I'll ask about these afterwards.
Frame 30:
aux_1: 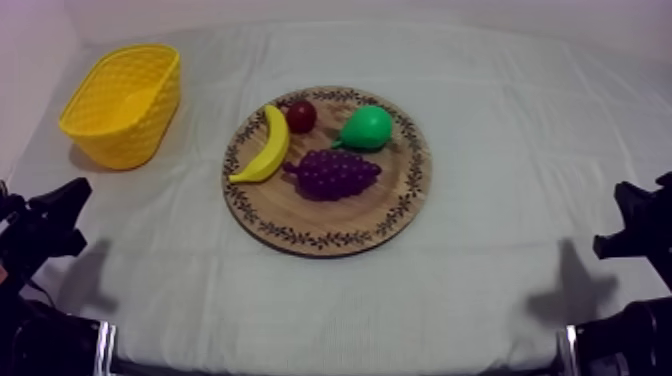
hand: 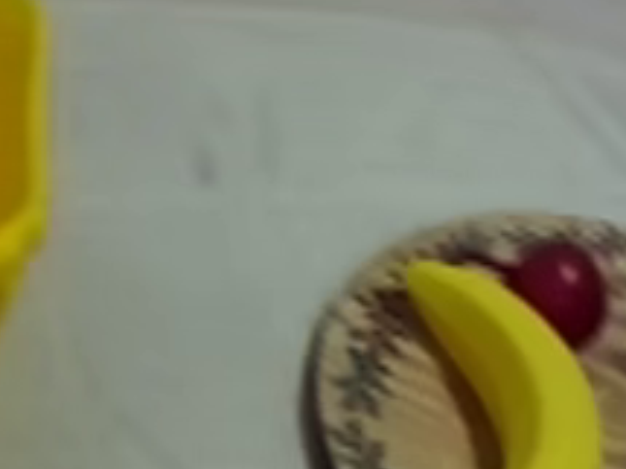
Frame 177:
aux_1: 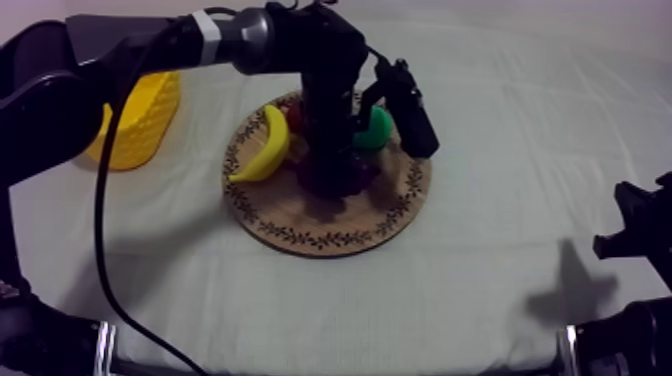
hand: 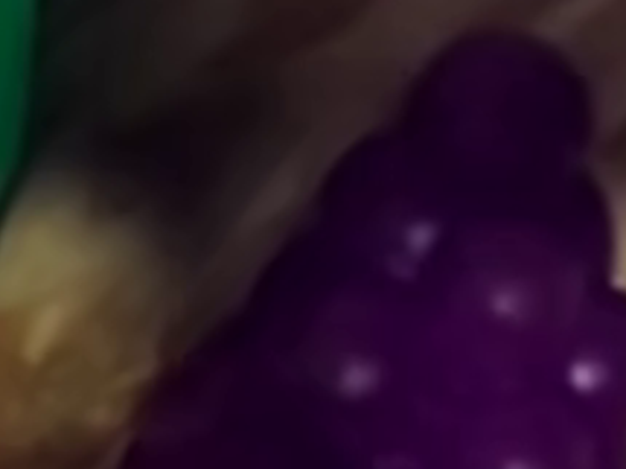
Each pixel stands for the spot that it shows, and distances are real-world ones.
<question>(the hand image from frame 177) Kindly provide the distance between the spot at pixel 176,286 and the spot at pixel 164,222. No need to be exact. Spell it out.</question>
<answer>One centimetre</answer>
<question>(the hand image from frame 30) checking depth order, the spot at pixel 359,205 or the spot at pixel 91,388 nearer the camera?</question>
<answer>The spot at pixel 91,388</answer>
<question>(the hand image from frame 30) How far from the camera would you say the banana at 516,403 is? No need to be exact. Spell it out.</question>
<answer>Forty-one centimetres</answer>
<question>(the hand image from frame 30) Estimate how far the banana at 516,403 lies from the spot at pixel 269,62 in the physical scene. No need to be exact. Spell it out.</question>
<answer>Thirty-two centimetres</answer>
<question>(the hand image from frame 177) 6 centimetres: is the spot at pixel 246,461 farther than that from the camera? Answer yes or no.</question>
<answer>Yes</answer>
